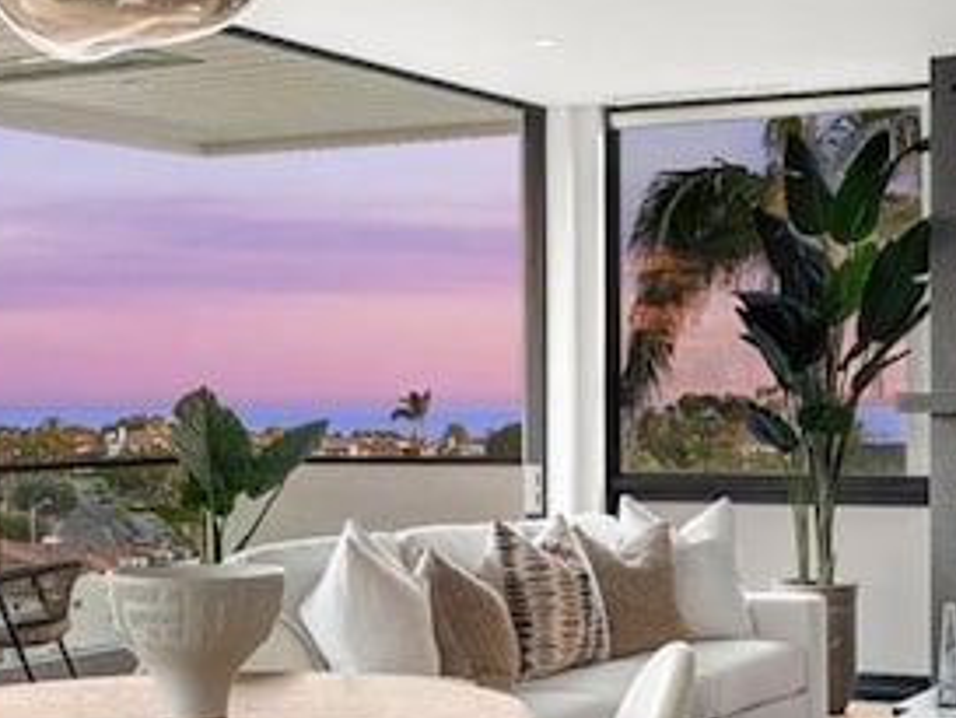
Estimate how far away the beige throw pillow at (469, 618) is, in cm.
510.5
